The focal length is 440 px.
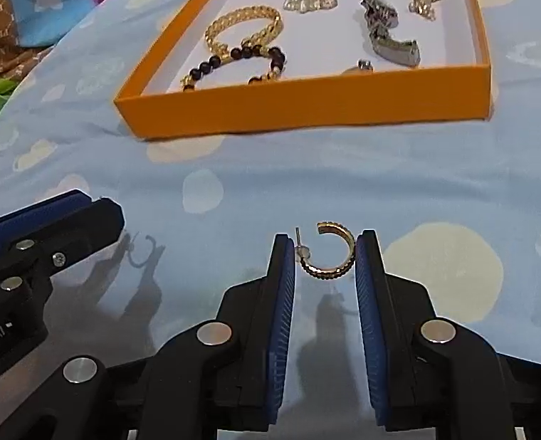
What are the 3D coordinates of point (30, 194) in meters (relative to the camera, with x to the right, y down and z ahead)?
(-0.169, -0.011, 0.279)

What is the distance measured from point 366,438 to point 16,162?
0.317 meters

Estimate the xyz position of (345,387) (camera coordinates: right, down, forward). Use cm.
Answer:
(2.4, 5.8, 14.3)

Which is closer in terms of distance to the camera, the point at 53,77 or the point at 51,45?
the point at 53,77

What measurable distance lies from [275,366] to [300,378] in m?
0.074

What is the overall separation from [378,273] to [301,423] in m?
0.071

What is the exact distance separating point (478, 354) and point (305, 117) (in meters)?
0.162

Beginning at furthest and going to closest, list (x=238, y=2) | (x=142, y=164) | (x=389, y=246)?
(x=238, y=2) → (x=142, y=164) → (x=389, y=246)

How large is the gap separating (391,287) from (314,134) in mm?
133

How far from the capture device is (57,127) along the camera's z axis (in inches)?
12.63

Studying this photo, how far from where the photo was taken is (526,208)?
154mm

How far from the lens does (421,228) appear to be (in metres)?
0.168

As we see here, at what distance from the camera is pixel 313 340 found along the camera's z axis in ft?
0.515

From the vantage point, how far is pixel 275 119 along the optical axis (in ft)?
0.722

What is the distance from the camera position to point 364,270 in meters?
0.108

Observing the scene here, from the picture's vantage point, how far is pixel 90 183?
26.0cm

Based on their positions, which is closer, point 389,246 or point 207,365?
point 207,365

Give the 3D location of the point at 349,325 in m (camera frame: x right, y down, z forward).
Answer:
(0.028, 0.039, 0.156)

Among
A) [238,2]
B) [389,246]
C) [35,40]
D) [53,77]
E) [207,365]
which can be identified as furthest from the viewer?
[35,40]

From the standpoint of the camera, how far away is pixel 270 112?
217 millimetres

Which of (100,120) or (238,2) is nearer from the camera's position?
(100,120)

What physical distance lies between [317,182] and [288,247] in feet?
0.284

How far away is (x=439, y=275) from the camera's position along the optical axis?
15.4 cm
